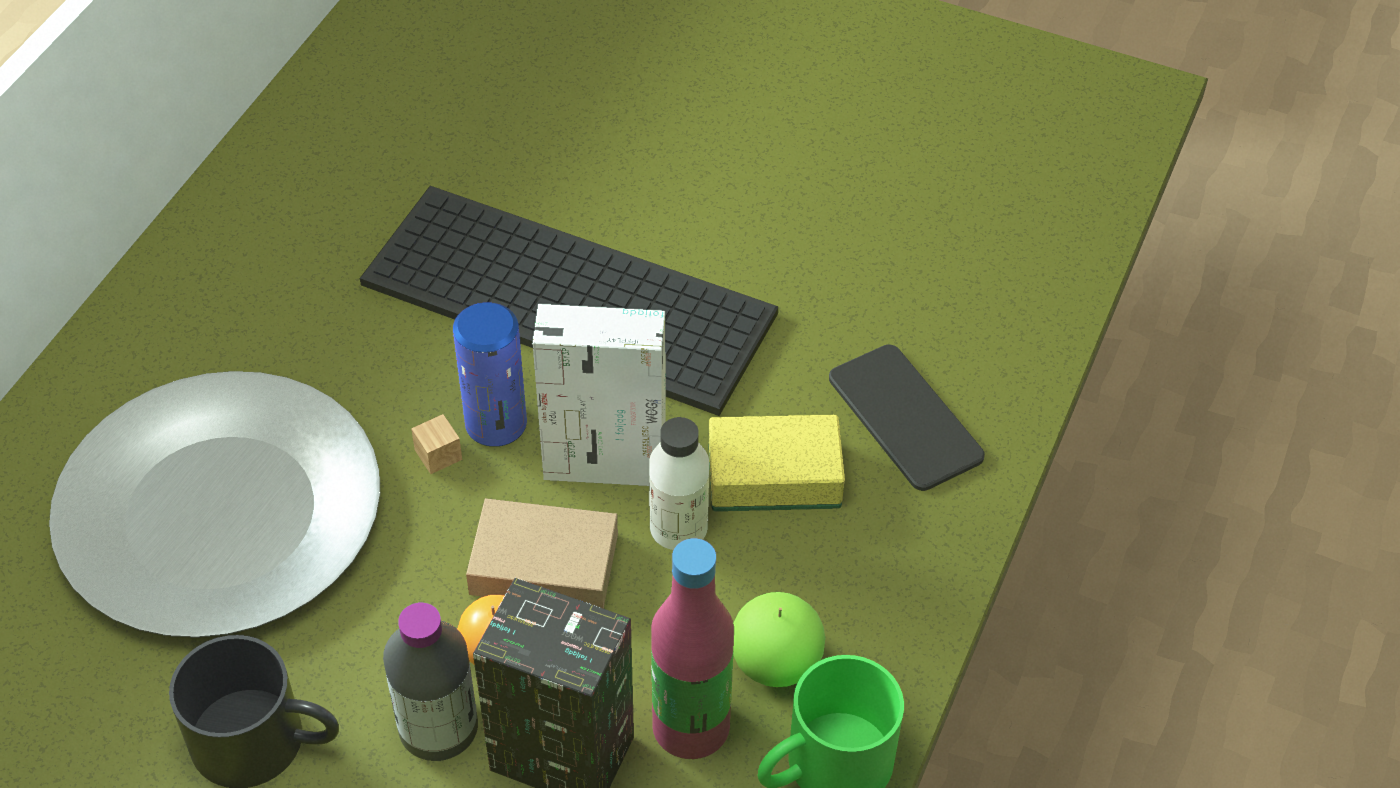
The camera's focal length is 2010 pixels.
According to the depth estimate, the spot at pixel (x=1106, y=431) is 8 ft from the camera.
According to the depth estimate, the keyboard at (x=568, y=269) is 6 ft from the camera.
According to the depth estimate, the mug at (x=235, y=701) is 5 ft from the camera.
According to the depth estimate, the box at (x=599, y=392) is 5 ft from the camera.
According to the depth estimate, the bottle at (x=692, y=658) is 5 ft from the camera.
